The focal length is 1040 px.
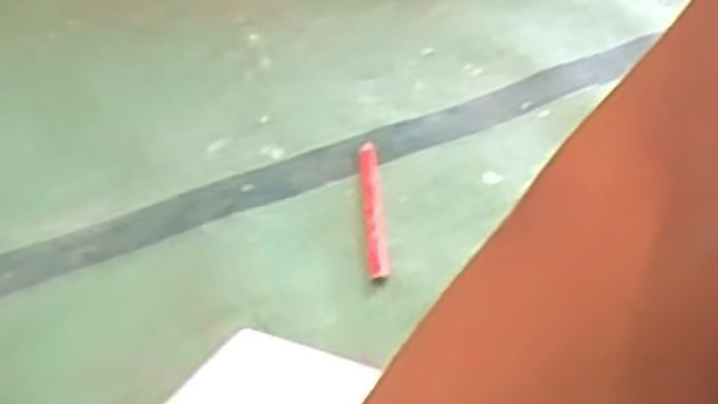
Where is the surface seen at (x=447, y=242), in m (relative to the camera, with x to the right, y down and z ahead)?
(0.057, 0.026, 0.669)

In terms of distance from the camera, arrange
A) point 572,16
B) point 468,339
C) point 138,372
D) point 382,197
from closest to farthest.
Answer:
1. point 468,339
2. point 138,372
3. point 382,197
4. point 572,16

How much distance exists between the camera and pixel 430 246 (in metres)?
0.667

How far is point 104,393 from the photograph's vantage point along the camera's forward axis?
562mm

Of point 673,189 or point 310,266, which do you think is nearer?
point 673,189

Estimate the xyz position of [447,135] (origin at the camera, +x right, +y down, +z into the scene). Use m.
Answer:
(0.068, -0.051, 0.793)

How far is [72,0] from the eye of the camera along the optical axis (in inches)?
40.40

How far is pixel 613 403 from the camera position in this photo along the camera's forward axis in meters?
0.295

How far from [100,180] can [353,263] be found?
208 mm

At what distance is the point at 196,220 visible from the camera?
2.326 feet

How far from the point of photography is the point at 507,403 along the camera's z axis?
0.299 metres

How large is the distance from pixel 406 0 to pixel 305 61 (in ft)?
0.526

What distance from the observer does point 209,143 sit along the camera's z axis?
0.784 meters

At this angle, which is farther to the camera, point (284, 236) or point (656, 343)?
point (284, 236)

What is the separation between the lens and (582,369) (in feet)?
0.957

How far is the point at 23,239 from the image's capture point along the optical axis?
2.224 feet

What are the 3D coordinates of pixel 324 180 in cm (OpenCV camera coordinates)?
(-2.5, -1.5, 74.6)

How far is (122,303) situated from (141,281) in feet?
0.080

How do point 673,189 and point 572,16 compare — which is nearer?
point 673,189

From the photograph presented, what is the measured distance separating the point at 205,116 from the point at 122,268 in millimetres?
206

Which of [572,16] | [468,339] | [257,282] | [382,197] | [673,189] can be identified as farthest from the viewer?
[572,16]

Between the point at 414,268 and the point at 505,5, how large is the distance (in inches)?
16.23

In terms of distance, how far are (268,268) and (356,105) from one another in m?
0.211
